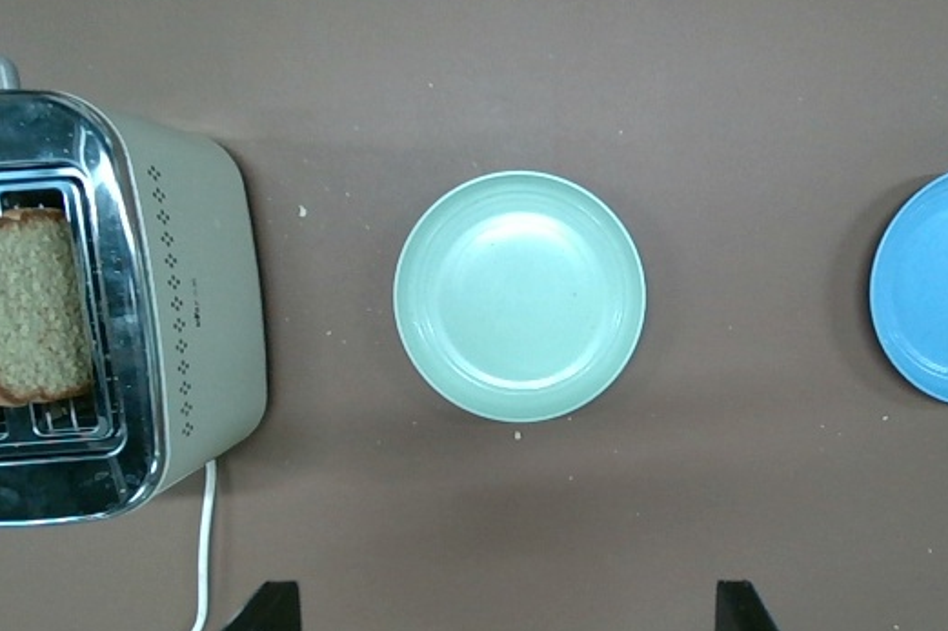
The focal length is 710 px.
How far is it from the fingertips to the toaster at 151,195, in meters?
about 0.365 m
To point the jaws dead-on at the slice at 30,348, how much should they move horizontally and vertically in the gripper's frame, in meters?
0.274 m left, then 0.033 m up
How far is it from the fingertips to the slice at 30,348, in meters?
about 0.351 m
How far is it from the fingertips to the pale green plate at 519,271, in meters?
about 0.418 m
